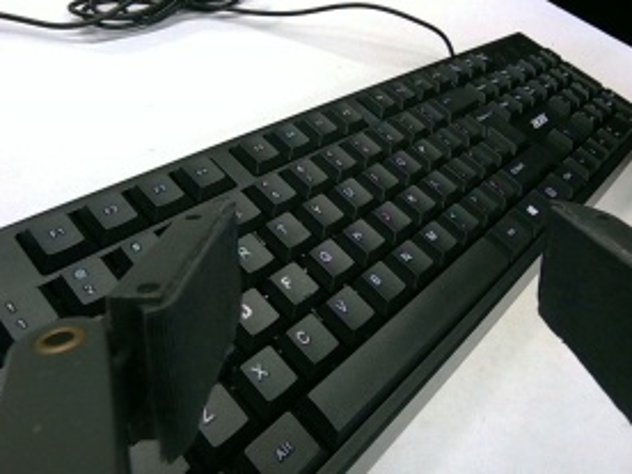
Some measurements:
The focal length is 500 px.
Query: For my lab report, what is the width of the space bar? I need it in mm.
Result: That'd be about 16 millimetres.
